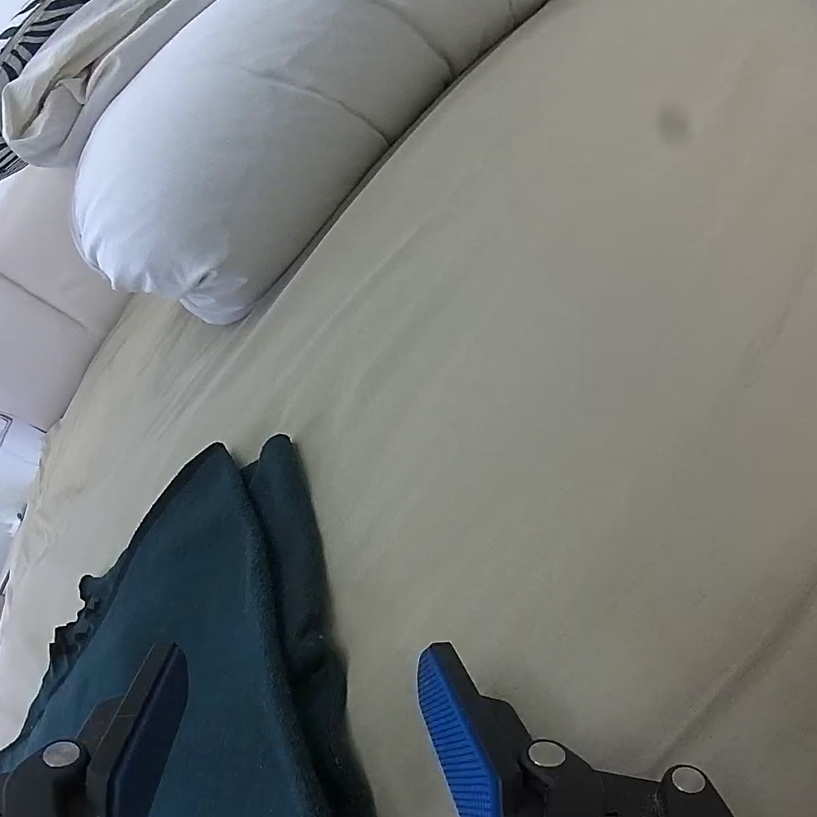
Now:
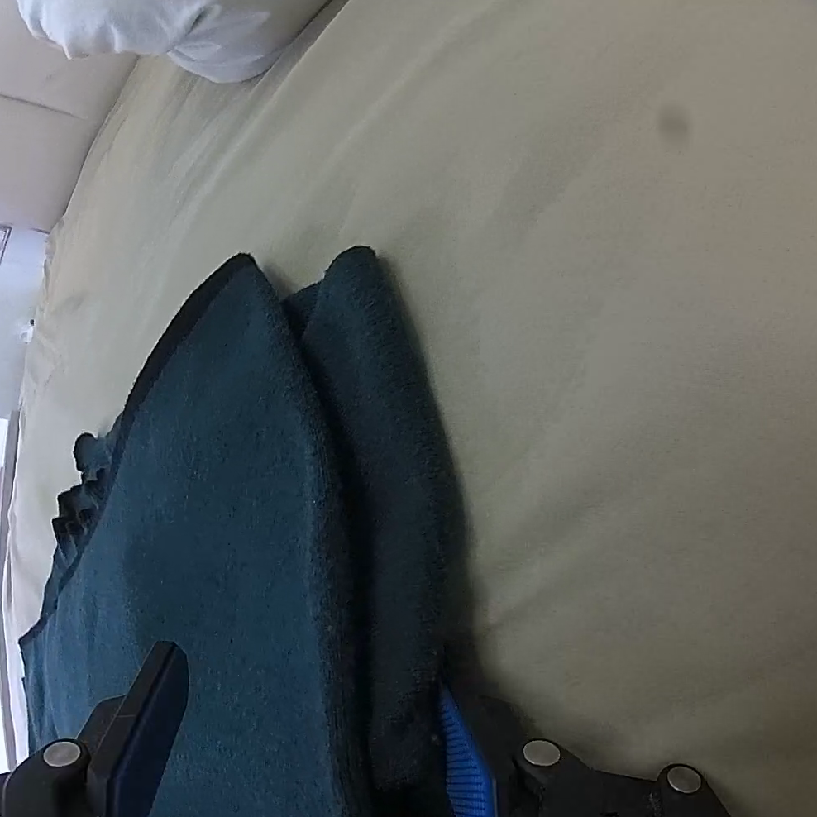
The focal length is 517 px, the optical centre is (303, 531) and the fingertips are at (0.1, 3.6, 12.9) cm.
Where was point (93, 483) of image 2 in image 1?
[91, 611]
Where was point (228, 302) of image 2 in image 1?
[207, 468]
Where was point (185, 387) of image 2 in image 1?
[172, 532]
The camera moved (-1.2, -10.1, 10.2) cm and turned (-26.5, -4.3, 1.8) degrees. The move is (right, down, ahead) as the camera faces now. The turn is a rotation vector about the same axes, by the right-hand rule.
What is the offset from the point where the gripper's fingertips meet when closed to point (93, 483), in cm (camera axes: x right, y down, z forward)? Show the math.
Match in image 1: (91, 611)
Lens distortion: too large to triangulate
Depth ≈ 33.5 cm
Right of the camera ≈ -14.4 cm
Down from the camera ≈ -3.3 cm
From the fingertips = (right, down, depth) - fingertips = (-14.4, -3.3, 33.5) - (0.1, 3.6, 12.9) = (-14.5, -6.9, 20.6) cm
Is that point where the fingertips would close? no
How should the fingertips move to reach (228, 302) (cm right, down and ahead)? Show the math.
Match in image 1: (207, 468)
Lens distortion: too large to triangulate
Depth ≈ 19.3 cm
Right of the camera ≈ -3.0 cm
Down from the camera ≈ -9.3 cm
From the fingertips = (right, down, depth) - fingertips = (-3.0, -9.3, 19.3) - (0.1, 3.6, 12.9) = (-3.1, -12.9, 6.4) cm
Is that point where the fingertips would close? no
